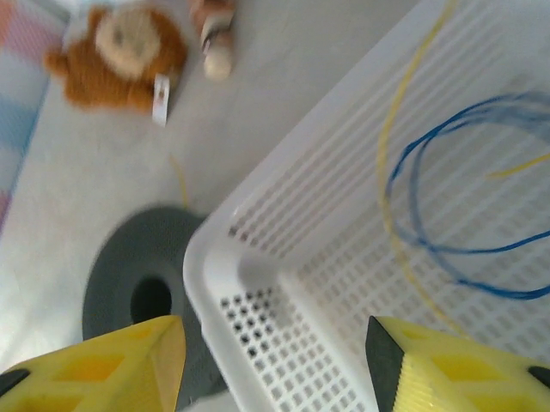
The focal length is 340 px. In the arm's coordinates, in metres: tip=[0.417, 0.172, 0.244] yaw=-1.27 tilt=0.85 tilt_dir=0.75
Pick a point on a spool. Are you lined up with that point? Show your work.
Spool: pixel (134, 287)
Spot straight below the gripper: (393, 315)
Offset right in the image ≈ -0.238 m
Offset up in the image ≈ 0.029 m
Image right, in the arm's axes = (cos(yaw), sin(yaw)) = (cos(-1.27), sin(-1.27)) = (0.296, -0.955)
Image up, in the arm's axes = (-sin(yaw), cos(yaw)) = (0.955, 0.296)
Move = offset right · image right + offset up · image up = -0.238 · (0.296, -0.955) + 0.029 · (0.955, 0.296) = (-0.043, 0.236) m
New position = tip + move = (0.417, 0.172) + (-0.043, 0.236) = (0.374, 0.408) m
Length of the move = √((-0.043)² + 0.236²) = 0.240 m
Lined up (within 0.02 m)? 0.240 ≥ 0.02, so no
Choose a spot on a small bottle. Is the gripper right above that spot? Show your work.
Small bottle: pixel (210, 15)
Spot straight below the gripper: (393, 315)
Offset right in the image ≈ -0.166 m
Offset up in the image ≈ 0.349 m
Image right, in the arm's axes = (cos(yaw), sin(yaw)) = (cos(-1.27), sin(-1.27)) = (0.296, -0.955)
Image up, in the arm's axes = (-sin(yaw), cos(yaw)) = (0.955, 0.296)
Move = offset right · image right + offset up · image up = -0.166 · (0.296, -0.955) + 0.349 · (0.955, 0.296) = (0.284, 0.262) m
New position = tip + move = (0.417, 0.172) + (0.284, 0.262) = (0.701, 0.434) m
Length of the move = √(0.284² + 0.262²) = 0.386 m
Lined up (within 0.02 m)? 0.386 ≥ 0.02, so no
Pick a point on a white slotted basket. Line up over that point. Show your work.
White slotted basket: pixel (290, 266)
Spot straight below the gripper: (393, 315)
Offset right in the image ≈ -0.092 m
Offset up in the image ≈ 0.046 m
Image right, in the arm's axes = (cos(yaw), sin(yaw)) = (cos(-1.27), sin(-1.27)) = (0.296, -0.955)
Image up, in the arm's axes = (-sin(yaw), cos(yaw)) = (0.955, 0.296)
Move = offset right · image right + offset up · image up = -0.092 · (0.296, -0.955) + 0.046 · (0.955, 0.296) = (0.017, 0.101) m
New position = tip + move = (0.417, 0.172) + (0.017, 0.101) = (0.434, 0.273) m
Length of the move = √(0.017² + 0.101²) = 0.102 m
Lined up to begin with (within 0.02 m)? 0.102 ≥ 0.02, so no
